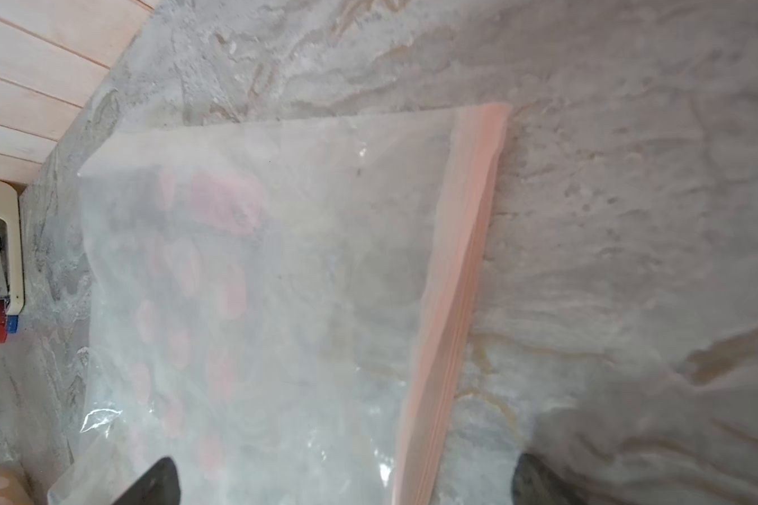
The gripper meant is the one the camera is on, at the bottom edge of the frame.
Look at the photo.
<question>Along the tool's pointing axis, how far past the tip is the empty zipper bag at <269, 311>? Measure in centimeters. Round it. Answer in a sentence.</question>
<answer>The remaining forward travel before the fingers are even with the empty zipper bag at <269, 311> is 7 cm.</answer>
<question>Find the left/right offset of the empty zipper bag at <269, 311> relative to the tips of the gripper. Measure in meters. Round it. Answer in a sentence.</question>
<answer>The off-center distance of the empty zipper bag at <269, 311> from the gripper centerline is 0.04 m left.</answer>
